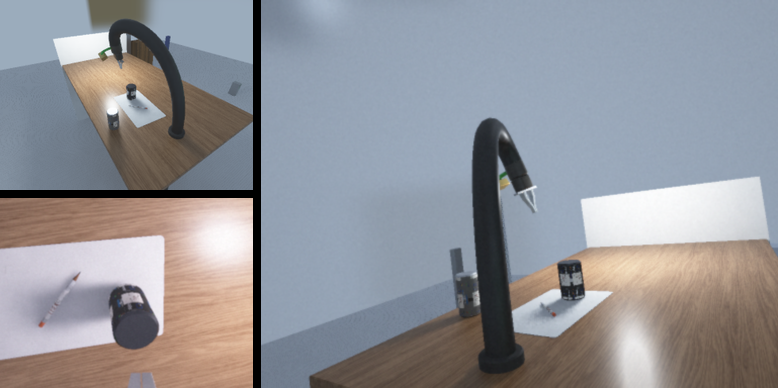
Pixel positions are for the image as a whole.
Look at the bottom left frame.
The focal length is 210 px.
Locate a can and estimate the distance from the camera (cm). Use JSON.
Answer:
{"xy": [132, 317], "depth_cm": 30.3}

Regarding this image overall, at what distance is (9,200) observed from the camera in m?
0.319

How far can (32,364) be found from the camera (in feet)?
1.480

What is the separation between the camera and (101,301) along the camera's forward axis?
408 mm

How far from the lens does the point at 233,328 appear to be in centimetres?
49.0

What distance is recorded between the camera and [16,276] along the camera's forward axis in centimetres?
36.6

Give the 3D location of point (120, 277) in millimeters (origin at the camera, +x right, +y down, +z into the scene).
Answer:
(-11, -28, 393)

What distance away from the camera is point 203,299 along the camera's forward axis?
44.1 centimetres

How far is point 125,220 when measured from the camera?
0.353m

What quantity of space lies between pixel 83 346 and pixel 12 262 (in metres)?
0.212

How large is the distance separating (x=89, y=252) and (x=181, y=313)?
0.766 ft

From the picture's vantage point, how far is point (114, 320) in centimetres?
31.3

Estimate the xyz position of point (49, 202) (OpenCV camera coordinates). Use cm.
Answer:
(-11.8, -13.8, 32.7)

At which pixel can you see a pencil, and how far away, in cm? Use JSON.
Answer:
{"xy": [58, 301], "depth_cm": 38.7}
